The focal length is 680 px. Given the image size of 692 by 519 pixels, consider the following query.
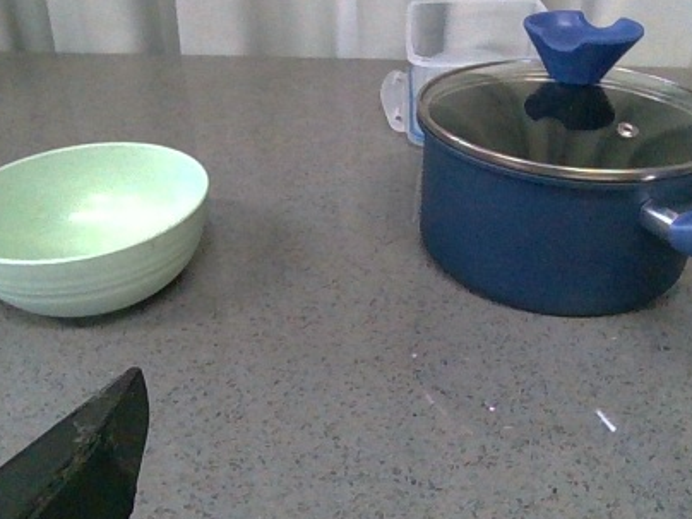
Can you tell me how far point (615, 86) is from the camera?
1.293ft

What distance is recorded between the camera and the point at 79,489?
8.1 centimetres

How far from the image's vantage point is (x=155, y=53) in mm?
787

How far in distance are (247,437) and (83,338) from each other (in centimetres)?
11.7

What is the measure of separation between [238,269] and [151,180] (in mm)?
82

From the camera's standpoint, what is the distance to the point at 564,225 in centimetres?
33.0

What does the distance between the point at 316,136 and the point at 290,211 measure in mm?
132

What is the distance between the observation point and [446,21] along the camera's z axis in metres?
0.72

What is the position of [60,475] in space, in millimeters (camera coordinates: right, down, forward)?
(-32, 24, 77)

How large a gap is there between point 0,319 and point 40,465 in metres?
0.33

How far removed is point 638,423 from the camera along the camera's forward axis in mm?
301

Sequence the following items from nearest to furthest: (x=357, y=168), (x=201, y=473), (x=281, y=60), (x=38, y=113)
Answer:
(x=201, y=473)
(x=357, y=168)
(x=38, y=113)
(x=281, y=60)

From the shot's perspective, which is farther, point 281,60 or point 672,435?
point 281,60

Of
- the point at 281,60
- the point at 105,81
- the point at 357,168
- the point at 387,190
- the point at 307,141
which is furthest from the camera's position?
the point at 281,60

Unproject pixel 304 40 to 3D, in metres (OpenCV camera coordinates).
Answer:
(-0.049, -0.255, 0.785)

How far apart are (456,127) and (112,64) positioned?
1.747 feet

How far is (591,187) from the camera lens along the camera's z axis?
315 millimetres

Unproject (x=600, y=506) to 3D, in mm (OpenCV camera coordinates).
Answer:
(99, 96, 266)

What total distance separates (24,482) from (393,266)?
1.116ft

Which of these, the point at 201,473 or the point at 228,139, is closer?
the point at 201,473

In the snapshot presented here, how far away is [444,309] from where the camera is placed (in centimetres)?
37.4

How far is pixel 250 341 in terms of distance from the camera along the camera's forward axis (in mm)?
353

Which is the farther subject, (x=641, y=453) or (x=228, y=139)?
(x=228, y=139)
